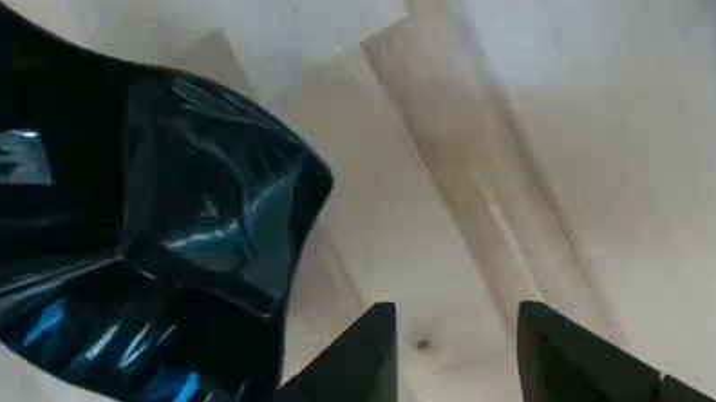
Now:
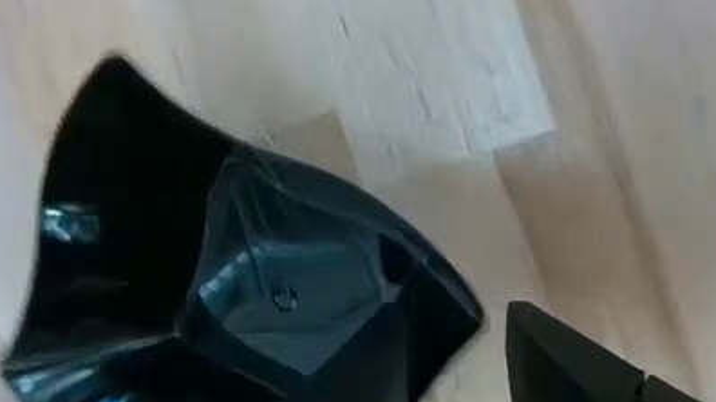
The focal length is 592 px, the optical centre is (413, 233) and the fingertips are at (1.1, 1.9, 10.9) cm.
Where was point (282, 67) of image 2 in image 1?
out of view
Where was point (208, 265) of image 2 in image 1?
[132, 181]
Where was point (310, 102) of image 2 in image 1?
[196, 21]
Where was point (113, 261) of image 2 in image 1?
[48, 189]
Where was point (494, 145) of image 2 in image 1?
[360, 39]
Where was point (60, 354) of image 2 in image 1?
[13, 283]
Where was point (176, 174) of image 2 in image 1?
[87, 103]
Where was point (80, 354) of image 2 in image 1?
[31, 282]
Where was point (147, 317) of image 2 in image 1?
[88, 245]
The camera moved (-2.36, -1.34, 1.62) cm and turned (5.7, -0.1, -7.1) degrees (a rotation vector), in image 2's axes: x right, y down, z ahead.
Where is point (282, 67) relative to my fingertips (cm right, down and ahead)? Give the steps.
In image 1: out of view, so can't triangulate
Estimated depth ≈ 13.4 cm
Right of the camera = (x − centre x) × depth / focal length = (282 − 413) × 13.4 / 592 = -3.0 cm
Down from the camera = (y − centre y) × depth / focal length = (67 − 233) × 13.4 / 592 = -3.8 cm
Offset = (right, down, depth) − fingertips = (-3.0, -3.8, 13.4) − (1.1, 1.9, 10.9) = (-4.1, -5.7, 2.5) cm
If I closed now, would that point be between the fingertips? no
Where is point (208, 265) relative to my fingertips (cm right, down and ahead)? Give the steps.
In image 1: (132, 181)
Lens distortion: small
Without the rotation = (132, 181) rotated by (-5.7, 0.1, 7.1) degrees = (140, 206)
Disparity in x = 140 − 208 = -68 px
Pixels from centre = 140 − 413 = -273 px
Depth = (focal length × move right − pixels from centre × move ahead) / disparity = (592 × (-2.36) − (-273) × 1.62) / (-68) = (-1397.12 − (-442.26)) / (-68) = -954.86 / (-68) = 14.0 cm
Right of the camera = (x − centre x) × depth / focal length = (208 − 413) × 14.0 / 592 = -4.8 cm
Down from the camera = (y − centre y) × depth / focal length = (265 − 233) × 14.0 / 592 = 0.8 cm
Offset = (right, down, depth) − fingertips = (-4.8, 0.8, 14.0) − (1.1, 1.9, 10.9) = (-5.9, -1.1, 3.1) cm
If I closed now, would that point be between the fingertips? no
